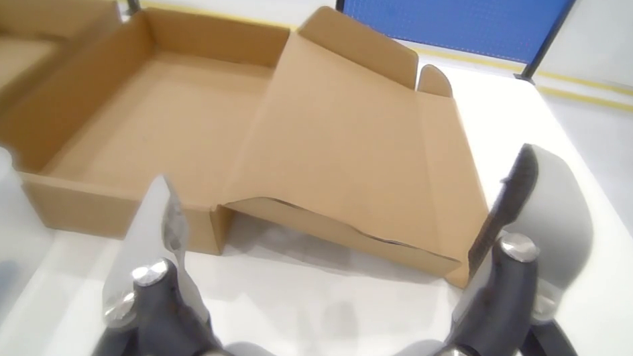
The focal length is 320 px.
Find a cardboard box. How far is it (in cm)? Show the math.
Position in the image: (316, 131)
Edges: (24, 97), (471, 157)
Size in the image = √((471 - 24)² + (157 - 97)²) = 451 px
Physical size ≈ 49.3 cm
Depth = focal length · physical size / size in the image = 320 · 49.3 / 451 = 35.0 cm
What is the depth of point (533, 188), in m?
0.080
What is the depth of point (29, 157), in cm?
29.9
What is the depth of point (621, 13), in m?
2.169
